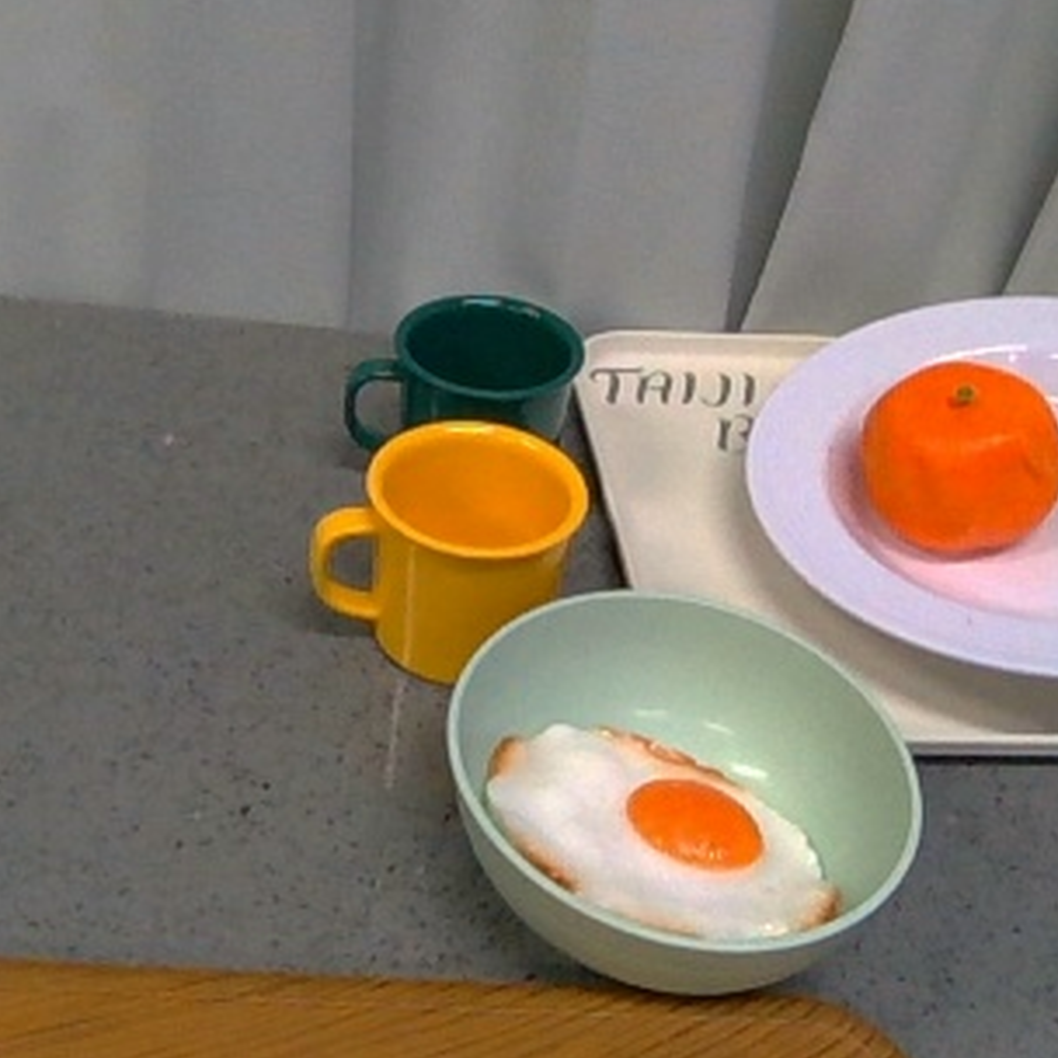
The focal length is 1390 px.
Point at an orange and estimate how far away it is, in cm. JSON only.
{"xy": [962, 450], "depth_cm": 51.9}
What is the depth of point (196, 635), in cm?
50.8
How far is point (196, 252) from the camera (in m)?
0.687
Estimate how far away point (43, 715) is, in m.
0.469
